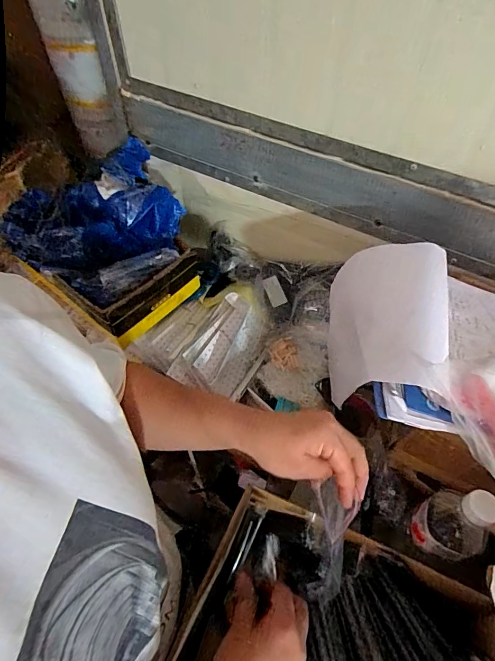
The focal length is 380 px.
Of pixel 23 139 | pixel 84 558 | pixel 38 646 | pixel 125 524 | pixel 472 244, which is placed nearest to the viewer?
pixel 38 646

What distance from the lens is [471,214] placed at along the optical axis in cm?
51.8

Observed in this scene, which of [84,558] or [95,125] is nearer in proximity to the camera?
[84,558]

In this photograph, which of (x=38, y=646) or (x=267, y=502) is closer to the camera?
(x=38, y=646)

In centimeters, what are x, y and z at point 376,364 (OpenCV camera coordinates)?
(14.0, 3.7, 41.0)

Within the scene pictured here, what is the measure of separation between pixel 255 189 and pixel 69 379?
1.725 feet

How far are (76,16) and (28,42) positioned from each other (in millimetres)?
248

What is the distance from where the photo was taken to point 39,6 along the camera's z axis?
1429mm

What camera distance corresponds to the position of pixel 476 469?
0.409 metres

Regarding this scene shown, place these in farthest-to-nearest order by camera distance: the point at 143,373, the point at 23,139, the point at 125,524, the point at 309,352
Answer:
the point at 23,139
the point at 309,352
the point at 143,373
the point at 125,524

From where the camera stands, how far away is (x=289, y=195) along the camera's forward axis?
0.663 metres

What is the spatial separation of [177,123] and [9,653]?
732mm

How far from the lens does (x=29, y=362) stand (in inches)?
10.46

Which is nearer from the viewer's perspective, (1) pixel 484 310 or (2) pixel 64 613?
(2) pixel 64 613

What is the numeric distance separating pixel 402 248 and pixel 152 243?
45.8 centimetres

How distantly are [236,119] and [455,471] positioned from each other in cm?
59.6

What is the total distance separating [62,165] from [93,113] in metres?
0.258

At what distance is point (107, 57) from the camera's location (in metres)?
0.704

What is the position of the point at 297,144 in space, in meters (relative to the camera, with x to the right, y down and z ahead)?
(0.078, -0.289, 0.594)

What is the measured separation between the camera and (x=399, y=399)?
38.1 centimetres

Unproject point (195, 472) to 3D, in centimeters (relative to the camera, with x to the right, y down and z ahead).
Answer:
(-13.7, 37.7, 102.3)

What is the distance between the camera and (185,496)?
98.7 centimetres

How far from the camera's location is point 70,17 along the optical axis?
1431 mm
